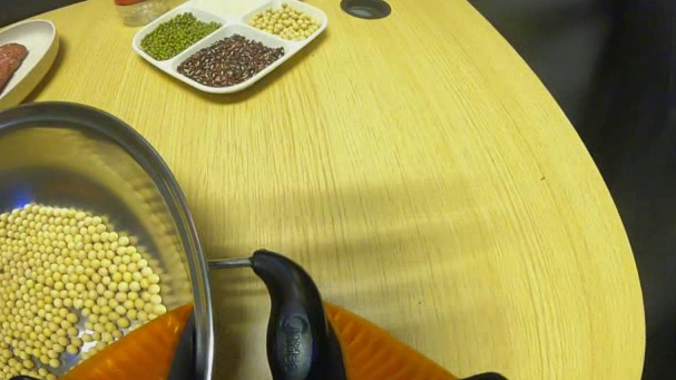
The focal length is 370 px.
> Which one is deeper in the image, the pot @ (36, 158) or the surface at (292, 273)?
The pot @ (36, 158)
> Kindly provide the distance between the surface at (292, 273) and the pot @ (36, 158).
Around 18.4 centimeters
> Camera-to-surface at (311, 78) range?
Around 26.8 centimeters
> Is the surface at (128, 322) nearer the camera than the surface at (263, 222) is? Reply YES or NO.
YES
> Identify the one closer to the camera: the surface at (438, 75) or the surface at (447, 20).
The surface at (438, 75)
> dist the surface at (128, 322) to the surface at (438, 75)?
Around 29.8 centimeters
